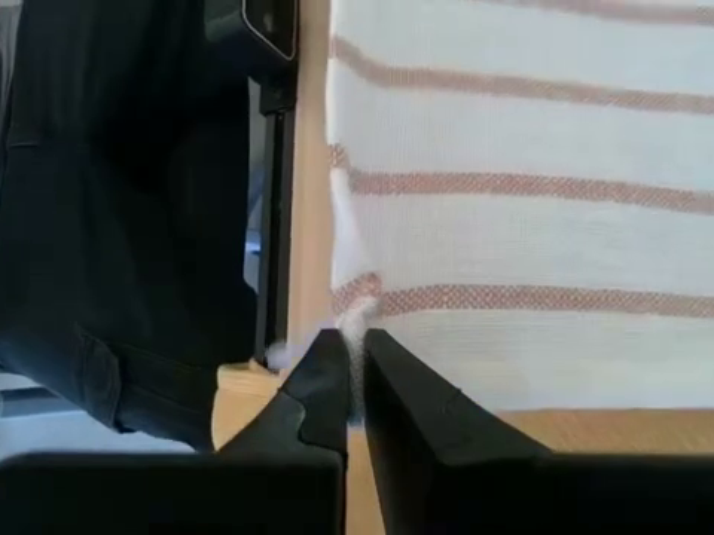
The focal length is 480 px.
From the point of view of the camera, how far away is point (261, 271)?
0.258 meters

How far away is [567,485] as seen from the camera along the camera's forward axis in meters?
0.038

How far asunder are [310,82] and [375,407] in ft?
0.702

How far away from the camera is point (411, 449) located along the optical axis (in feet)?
0.229

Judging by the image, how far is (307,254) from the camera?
0.248 metres

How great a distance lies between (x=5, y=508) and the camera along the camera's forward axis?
33 mm

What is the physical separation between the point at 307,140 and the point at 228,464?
0.780ft

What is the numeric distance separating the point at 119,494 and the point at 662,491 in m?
0.039

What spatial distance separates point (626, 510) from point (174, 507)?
0.109ft

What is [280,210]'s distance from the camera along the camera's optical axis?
0.847 feet

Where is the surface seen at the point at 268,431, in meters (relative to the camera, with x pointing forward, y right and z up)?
(0.059, -0.011, -0.020)

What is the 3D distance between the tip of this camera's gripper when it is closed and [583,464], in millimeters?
75

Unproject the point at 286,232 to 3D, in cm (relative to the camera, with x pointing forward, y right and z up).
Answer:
(25.6, -3.8, 1.9)

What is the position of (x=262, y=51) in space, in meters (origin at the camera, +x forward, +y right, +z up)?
(0.243, -0.049, 0.111)

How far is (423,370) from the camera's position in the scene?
0.261ft

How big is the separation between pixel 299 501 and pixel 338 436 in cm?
2.5

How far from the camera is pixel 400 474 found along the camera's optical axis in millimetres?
78

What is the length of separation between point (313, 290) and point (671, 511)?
21.1 centimetres

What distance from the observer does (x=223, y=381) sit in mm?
255
